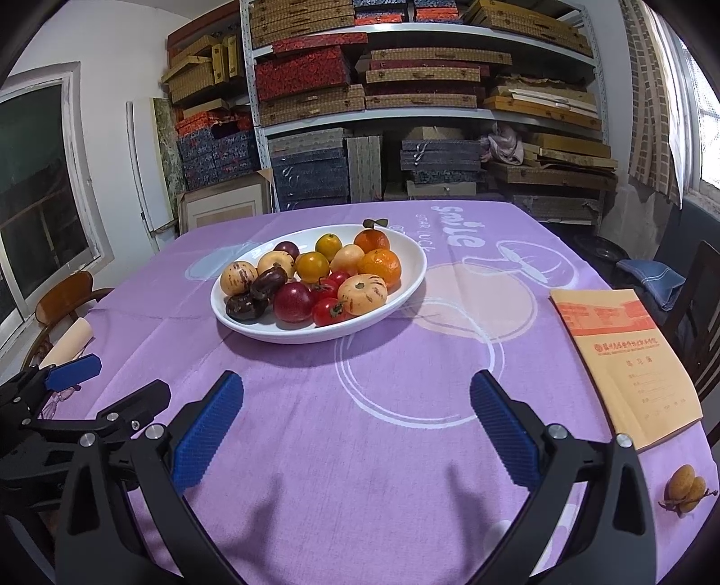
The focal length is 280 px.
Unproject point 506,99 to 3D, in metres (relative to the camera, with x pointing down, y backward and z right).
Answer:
(-0.907, -0.888, 0.697)

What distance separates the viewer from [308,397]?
20.6cm

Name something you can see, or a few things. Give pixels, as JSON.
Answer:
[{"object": "stem", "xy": [686, 488]}, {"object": "orange notebook", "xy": [626, 360]}]

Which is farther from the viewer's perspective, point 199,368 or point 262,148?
point 262,148

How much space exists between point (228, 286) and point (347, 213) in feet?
1.329

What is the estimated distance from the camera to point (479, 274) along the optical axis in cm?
33.2

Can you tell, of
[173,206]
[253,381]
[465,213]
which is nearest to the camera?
[253,381]

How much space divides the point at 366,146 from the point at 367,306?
48.22 inches

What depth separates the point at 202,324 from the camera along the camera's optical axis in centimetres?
30.6

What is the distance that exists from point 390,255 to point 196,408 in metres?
0.249

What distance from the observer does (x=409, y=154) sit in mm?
1188

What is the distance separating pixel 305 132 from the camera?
1203 mm

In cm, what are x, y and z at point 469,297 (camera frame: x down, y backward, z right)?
(0.1, -29.4, 12.8)

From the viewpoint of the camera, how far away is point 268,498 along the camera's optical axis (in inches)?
5.31

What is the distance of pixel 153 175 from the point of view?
1.166 metres

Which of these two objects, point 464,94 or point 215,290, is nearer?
point 215,290

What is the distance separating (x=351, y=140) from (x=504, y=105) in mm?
775

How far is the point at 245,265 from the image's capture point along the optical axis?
0.288 metres
